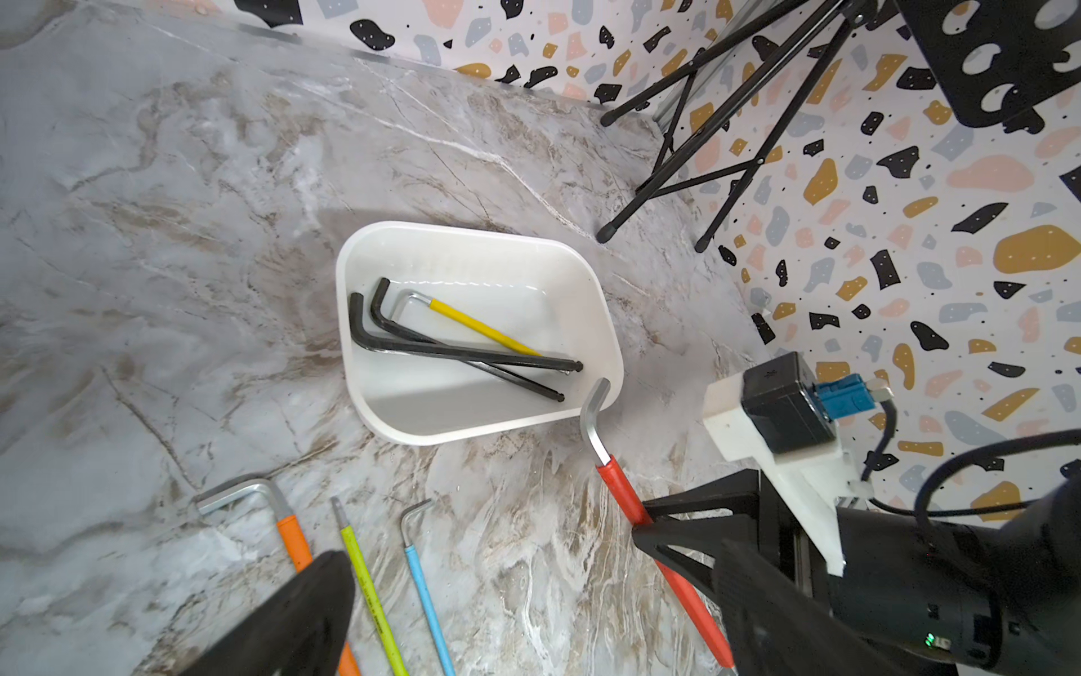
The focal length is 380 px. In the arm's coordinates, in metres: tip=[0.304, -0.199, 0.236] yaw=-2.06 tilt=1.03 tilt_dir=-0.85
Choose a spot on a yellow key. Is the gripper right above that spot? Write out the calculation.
Yellow key: at (479, 325)
Where the gripper would land: (376, 558)
Error right in the picture ~ 0.059 m
Error up in the picture ~ 0.184 m
Picture right, in the arm's axes = (cos(yaw), sin(yaw)) = (cos(-2.06), sin(-2.06)) = (-0.470, -0.883)
Picture up, in the arm's axes = (-sin(yaw), cos(yaw)) = (0.883, -0.470)
Move = error right * picture right + error up * picture up = 0.059 * (-0.470, -0.883) + 0.184 * (0.883, -0.470) = (0.135, -0.139) m
New position = tip + move = (0.304, -0.199) + (0.135, -0.139) = (0.439, -0.338) m
Distance to move = sqrt(0.135**2 + (-0.139)**2) = 0.194 m
Lined up (within 0.02 m)? 0.194 >= 0.02, so no
